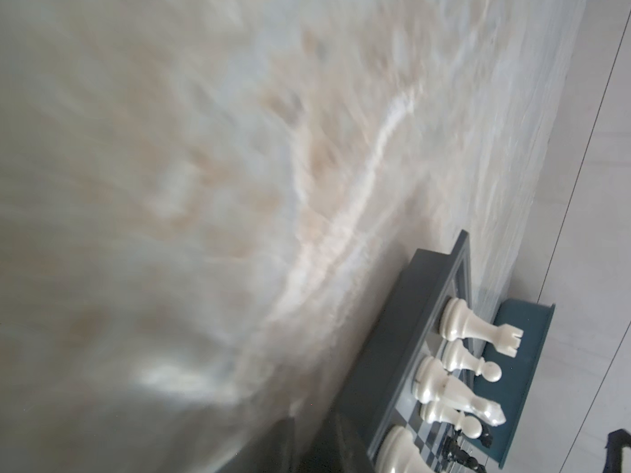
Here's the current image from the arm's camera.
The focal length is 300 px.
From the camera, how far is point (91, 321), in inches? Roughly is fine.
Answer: The camera sees point (91, 321) at a depth of 2 inches.
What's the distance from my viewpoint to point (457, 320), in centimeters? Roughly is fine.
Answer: The estimated depth of point (457, 320) from the camera is 13 centimeters.
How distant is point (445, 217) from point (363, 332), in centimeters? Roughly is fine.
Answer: Measured point to point, point (363, 332) and point (445, 217) are 8 centimeters apart.
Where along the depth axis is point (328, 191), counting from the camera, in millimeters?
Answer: The camera sees point (328, 191) at a depth of 87 millimeters.
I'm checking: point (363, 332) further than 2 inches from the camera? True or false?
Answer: True
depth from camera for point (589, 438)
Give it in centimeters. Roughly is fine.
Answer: From where the picture was taken, point (589, 438) is about 56 centimeters away.
